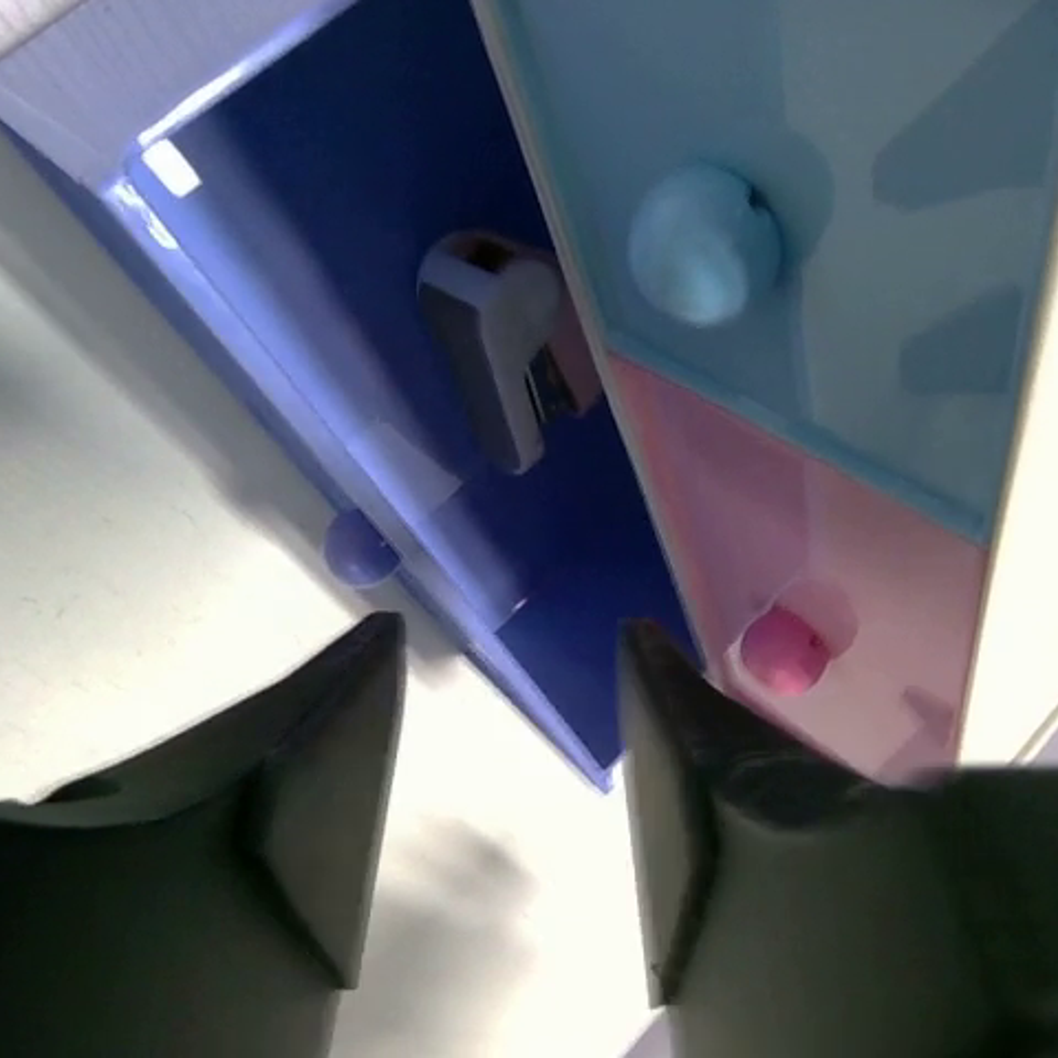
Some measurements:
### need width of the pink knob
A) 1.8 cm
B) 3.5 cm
A) 1.8 cm

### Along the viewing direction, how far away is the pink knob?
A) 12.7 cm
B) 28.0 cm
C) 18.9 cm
C) 18.9 cm

